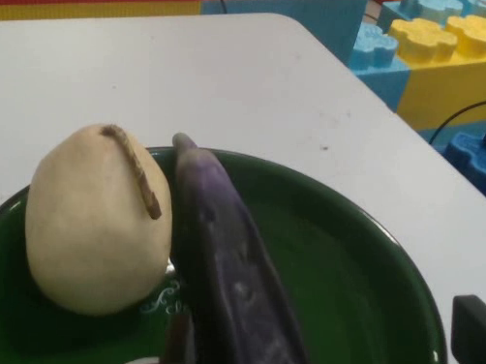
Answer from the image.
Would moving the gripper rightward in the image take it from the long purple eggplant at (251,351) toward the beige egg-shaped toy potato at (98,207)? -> No
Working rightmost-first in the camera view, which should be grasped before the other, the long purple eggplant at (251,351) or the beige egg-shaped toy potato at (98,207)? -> The long purple eggplant
